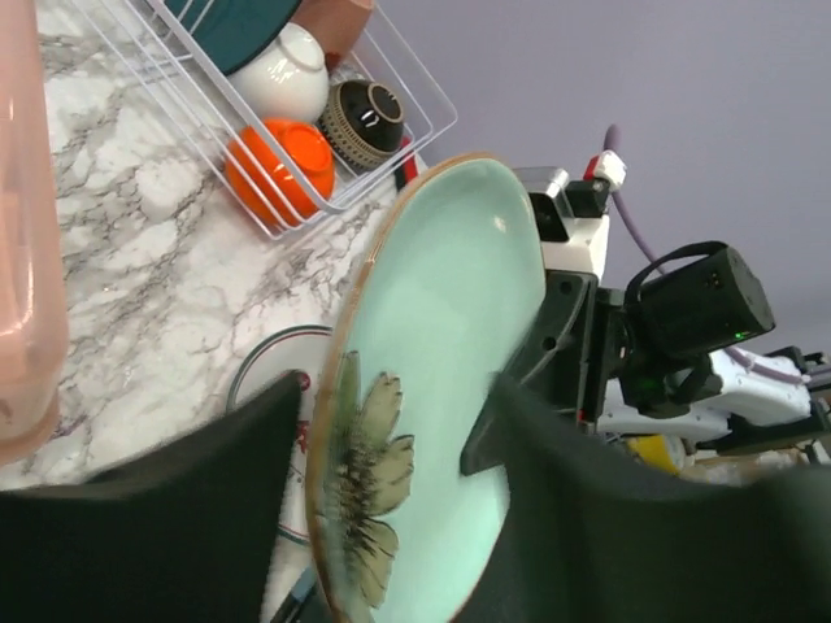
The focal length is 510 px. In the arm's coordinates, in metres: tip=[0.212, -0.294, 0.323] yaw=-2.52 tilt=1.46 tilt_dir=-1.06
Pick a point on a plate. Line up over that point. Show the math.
Plate: pixel (443, 301)
Where the gripper would land: (354, 402)
Offset right in the picture: about 0.040 m
Offset up in the picture: about 0.054 m
Picture right, in the arm's axes = (cos(yaw), sin(yaw)) = (cos(-2.52), sin(-2.52)) = (-0.813, -0.582)
Picture up, in the arm's axes = (-sin(yaw), cos(yaw)) = (0.582, -0.813)
Move = offset right * picture right + offset up * picture up = 0.040 * (-0.813, -0.582) + 0.054 * (0.582, -0.813) = (-0.001, -0.067) m
Target = tip + move = (0.212, -0.294) + (-0.001, -0.067) = (0.211, -0.361) m
Length of the move = sqrt((-0.001)^2 + (-0.067)^2) = 0.067 m
Lined up to begin with (within 0.02 m)? 0.067 >= 0.02, so no
